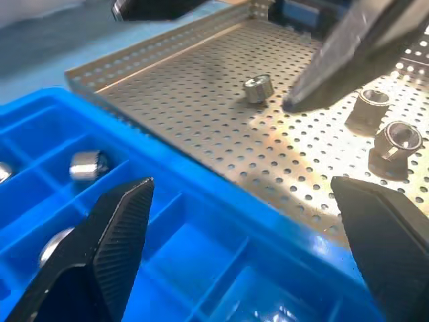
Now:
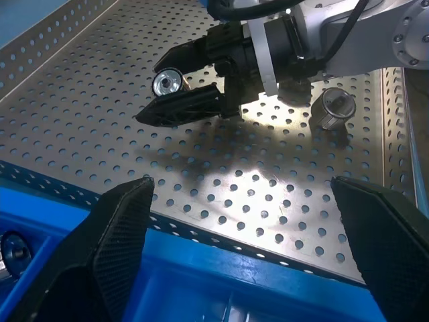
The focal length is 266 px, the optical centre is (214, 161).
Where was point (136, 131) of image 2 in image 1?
[209, 123]
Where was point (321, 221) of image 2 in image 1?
hidden
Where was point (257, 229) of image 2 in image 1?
hidden
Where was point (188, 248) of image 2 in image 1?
[223, 193]
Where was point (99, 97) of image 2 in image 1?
[188, 94]
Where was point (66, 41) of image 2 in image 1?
[176, 52]
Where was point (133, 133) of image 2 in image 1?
[206, 124]
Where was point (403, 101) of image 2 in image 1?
out of view
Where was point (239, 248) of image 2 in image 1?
hidden
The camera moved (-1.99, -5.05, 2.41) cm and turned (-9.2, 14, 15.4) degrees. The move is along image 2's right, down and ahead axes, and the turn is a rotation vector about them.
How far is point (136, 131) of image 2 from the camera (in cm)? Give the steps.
Same point in image 1: (209, 123)
Lens distortion: small
Without the rotation = (209, 123) rotated by (9.2, -14, -15.4) degrees = (125, 88)
Parallax in y = 88 - 131 = -43 px
Pixels from centre = 88 - 161 = -73 px
Depth = (focal length * move down - pixels from centre * move ahead) / parallax = (266 * (-5.05) - (-73) * 2.41) / (-43) = (-1343.3 - (-175.93)) / (-43) = -1167.37 / (-43) = 27.1 cm
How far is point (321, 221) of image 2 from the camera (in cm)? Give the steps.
Same point in image 1: hidden, so can't triangulate
Depth ~ 20.6 cm
